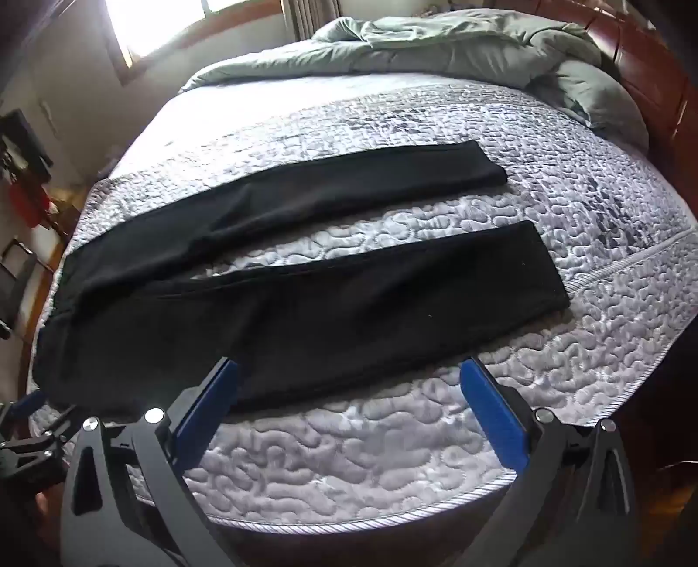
the spot at 302,120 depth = 58.0 cm.
depth reading for the spot at 422,458 = 17.9 cm.
the spot at 476,175 depth value = 31.9 cm.
distance the spot at 321,288 to the spot at 302,120 = 53.0 cm.
spatial distance the spot at 440,430 to the spot at 501,242 = 20.8 cm.
